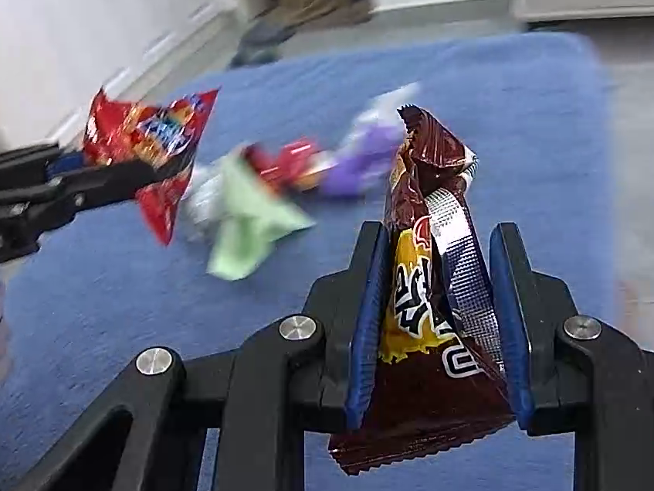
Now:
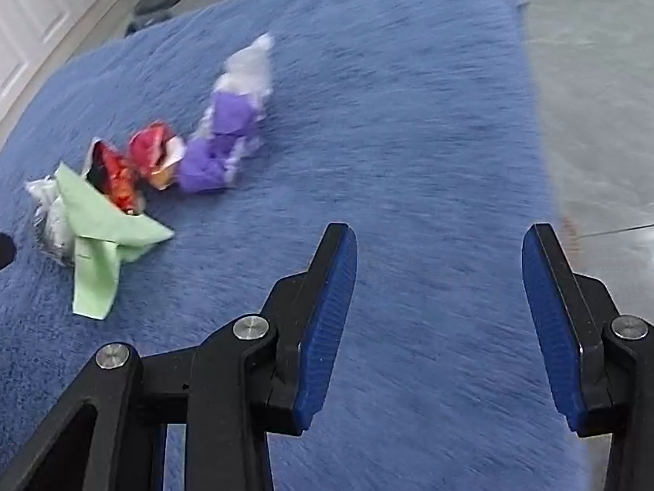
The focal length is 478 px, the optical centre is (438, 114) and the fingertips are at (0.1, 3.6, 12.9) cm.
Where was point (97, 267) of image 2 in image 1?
[242, 240]
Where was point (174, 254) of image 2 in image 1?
[309, 241]
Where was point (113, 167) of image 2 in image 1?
[264, 165]
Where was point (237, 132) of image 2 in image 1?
[379, 154]
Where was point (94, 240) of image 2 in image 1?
[247, 217]
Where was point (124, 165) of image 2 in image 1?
[275, 165]
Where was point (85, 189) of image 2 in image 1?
[244, 175]
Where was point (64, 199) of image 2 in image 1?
[224, 180]
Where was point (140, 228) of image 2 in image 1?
[286, 215]
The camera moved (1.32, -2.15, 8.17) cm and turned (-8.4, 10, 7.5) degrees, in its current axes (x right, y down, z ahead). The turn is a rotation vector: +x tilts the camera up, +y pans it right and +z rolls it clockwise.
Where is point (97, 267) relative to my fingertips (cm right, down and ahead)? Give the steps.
Match in image 1: (242, 240)
Lens distortion: too large to triangulate
Estimated depth ≈ 20.7 cm
Right of the camera ≈ -19.1 cm
Down from the camera ≈ 8.6 cm
From the fingertips = (right, down, depth) − fingertips = (-19.1, 8.6, 20.7) − (0.1, 3.6, 12.9) = (-19.2, 5.0, 7.8) cm
Would closing now pinch that exact spot? no
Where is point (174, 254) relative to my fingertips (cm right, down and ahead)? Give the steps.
Match in image 1: (309, 241)
Lens distortion: too large to triangulate
Estimated depth ≈ 23.6 cm
Right of the camera ≈ -15.2 cm
Down from the camera ≈ 8.0 cm
From the fingertips = (right, down, depth) − fingertips = (-15.2, 8.0, 23.6) − (0.1, 3.6, 12.9) = (-15.3, 4.4, 10.7) cm
Would closing now pinch that exact spot? no
